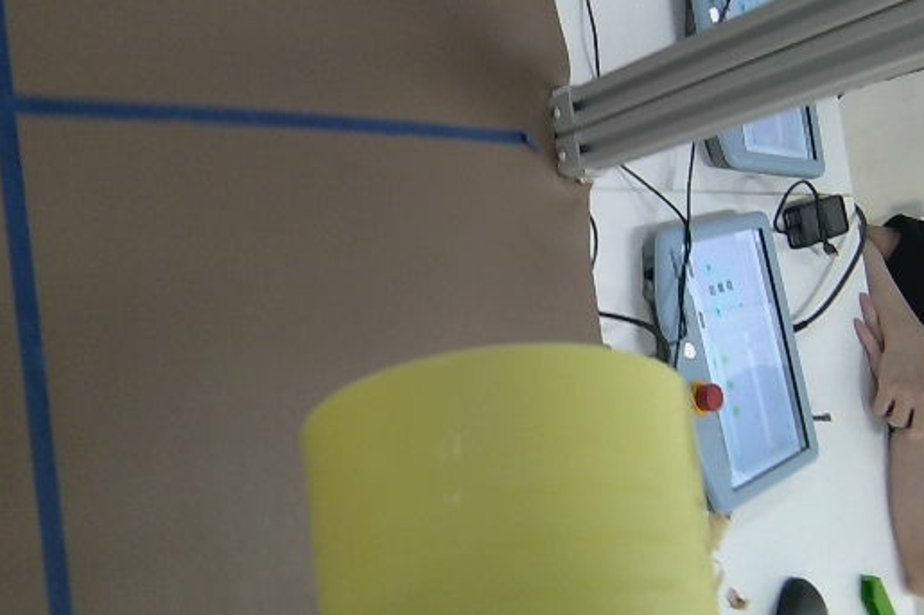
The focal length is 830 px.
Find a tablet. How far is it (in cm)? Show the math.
Position in the image: (734, 343)
Endpoints: (699, 221), (759, 492)
Apparent span = √((759 - 699)² + (492 - 221)²) = 278 px
Actual span ≈ 29.4 cm
Depth = focal length · actual span / apparent span = 830 · 29.4 / 278 = 87.8 cm
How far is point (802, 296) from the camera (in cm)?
104.2
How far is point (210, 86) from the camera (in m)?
0.46
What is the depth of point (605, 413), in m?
0.14
